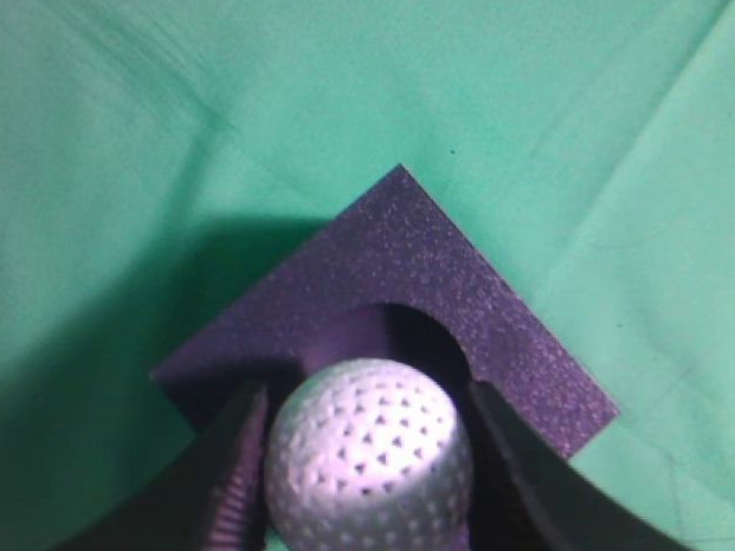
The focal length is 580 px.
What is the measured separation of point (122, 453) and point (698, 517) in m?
0.215

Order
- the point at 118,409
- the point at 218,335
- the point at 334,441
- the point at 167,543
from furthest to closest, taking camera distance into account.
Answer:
the point at 118,409, the point at 218,335, the point at 334,441, the point at 167,543

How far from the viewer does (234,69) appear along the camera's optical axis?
23.9cm

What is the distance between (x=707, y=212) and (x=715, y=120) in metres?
0.038

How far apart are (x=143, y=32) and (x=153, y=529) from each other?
22.8 centimetres

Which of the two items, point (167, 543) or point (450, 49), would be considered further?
point (450, 49)

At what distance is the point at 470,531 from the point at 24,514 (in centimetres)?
19.3

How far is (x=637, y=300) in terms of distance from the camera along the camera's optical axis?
226mm

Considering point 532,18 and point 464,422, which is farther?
point 532,18

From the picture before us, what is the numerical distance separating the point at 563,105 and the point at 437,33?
0.196 ft

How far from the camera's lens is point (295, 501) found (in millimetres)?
96

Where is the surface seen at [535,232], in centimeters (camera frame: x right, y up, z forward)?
(6.6, 1.7, 22.9)

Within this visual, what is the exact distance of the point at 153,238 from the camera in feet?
0.759

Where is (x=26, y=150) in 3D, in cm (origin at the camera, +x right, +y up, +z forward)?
(-13.8, 5.1, 23.6)

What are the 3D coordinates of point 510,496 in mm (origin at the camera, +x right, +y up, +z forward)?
(20, -31, 82)

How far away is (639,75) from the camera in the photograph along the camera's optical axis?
23.5cm

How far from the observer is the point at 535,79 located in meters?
0.236

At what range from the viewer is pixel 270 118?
236 mm

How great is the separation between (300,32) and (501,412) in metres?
0.193

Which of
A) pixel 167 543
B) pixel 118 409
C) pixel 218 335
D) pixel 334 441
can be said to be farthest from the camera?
pixel 118 409

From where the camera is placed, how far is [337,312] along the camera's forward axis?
0.143 metres

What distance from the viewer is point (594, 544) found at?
0.218 feet

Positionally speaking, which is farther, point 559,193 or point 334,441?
point 559,193
